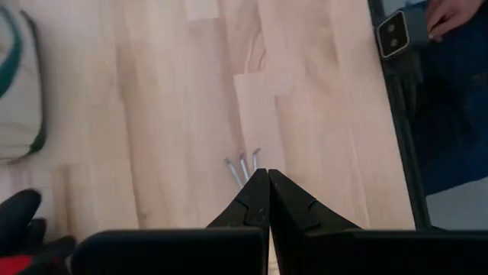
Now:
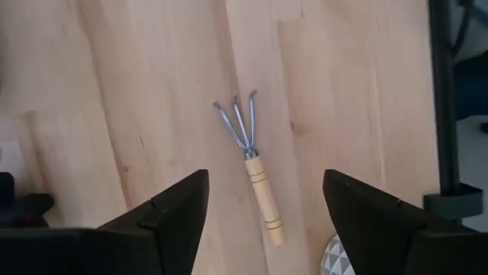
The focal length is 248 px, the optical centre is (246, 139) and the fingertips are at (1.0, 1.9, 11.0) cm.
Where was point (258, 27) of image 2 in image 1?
[259, 100]
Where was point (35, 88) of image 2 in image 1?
[74, 145]
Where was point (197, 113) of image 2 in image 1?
[210, 166]
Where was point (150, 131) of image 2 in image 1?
[169, 182]
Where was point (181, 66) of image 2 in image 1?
[198, 128]
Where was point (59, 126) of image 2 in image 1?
[89, 177]
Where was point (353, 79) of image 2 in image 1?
[335, 139]
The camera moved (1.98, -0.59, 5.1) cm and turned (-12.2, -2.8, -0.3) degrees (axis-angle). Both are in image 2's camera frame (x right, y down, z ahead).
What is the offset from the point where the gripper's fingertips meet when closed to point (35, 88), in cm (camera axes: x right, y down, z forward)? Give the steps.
In image 1: (74, 145)
Lens distortion: small
Without the rotation = (74, 145) rotated by (12.2, 2.8, 0.3) degrees = (89, 91)
Shift in x = 89 - 35 = 54 px
Pixels from centre = 89 - 246 = -157 px
Depth = (focal length · move right - pixels from centre · move ahead) / shift = (248 · 1.98 - (-157) · 5.1) / 54 = (491.04 - (-800.7)) / 54 = 1291.74 / 54 = 23.9 cm
Right of the camera ≈ -20.6 cm
Down from the camera ≈ -5.0 cm
From the fingertips = (right, down, depth) - fingertips = (-20.6, -5.0, 23.9) - (1.0, 1.9, 11.0) = (-21.6, -6.9, 12.9) cm
Between the fingers? no
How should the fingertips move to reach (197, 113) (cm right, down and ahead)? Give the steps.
In image 1: (210, 166)
Lens distortion: small
Without the rotation = (210, 166) rotated by (12.2, 2.8, 0.3) degrees = (222, 113)
Shift in x = 222 - 197 = 25 px
Pixels from centre = 222 - 246 = -24 px
Depth = (focal length · move right - pixels from centre · move ahead) / shift = (248 · 1.98 - (-24) · 5.1) / 25 = (491.04 - (-122.4)) / 25 = 613.44 / 25 = 24.5 cm
Right of the camera = (x - centre x) · depth / focal length = (197 - 246) · 24.5 / 248 = -4.8 cm
Down from the camera = (y - centre y) · depth / focal length = (113 - 139) · 24.5 / 248 = -2.6 cm
From the fingertips = (right, down, depth) - fingertips = (-4.8, -2.6, 24.5) - (1.0, 1.9, 11.0) = (-5.8, -4.5, 13.5) cm
Between the fingers? no
